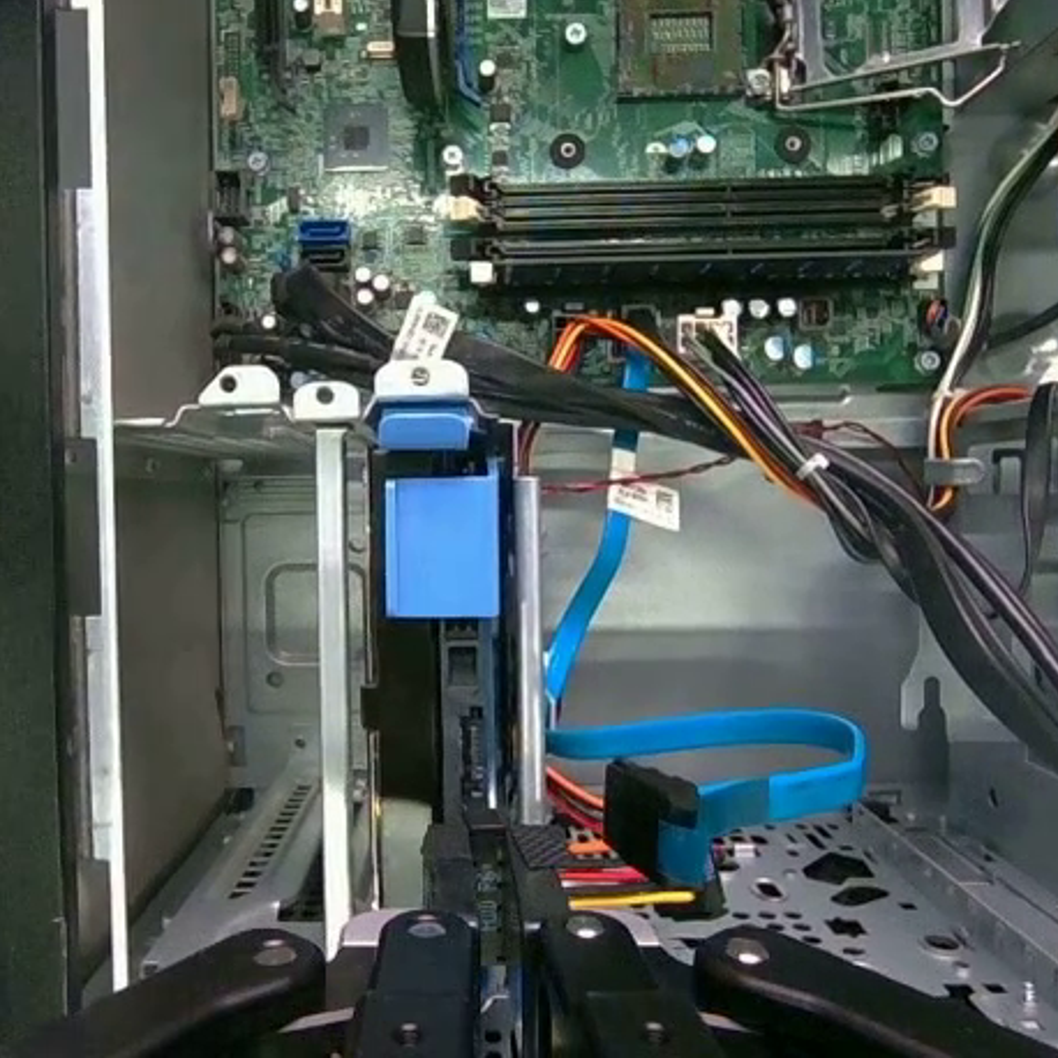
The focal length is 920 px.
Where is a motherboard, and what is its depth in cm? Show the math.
Location: (525, 135)
Endpoints: (218, 168), (943, 168)
Apparent size = 943 - 218 = 725 px
Real size ~ 24.3 cm
Depth = focal length * real size / apparent size = 920 * 24.3 / 725 = 30.8 cm
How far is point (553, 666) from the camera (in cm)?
26.0
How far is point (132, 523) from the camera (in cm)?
23.2
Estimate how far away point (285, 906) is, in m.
0.218
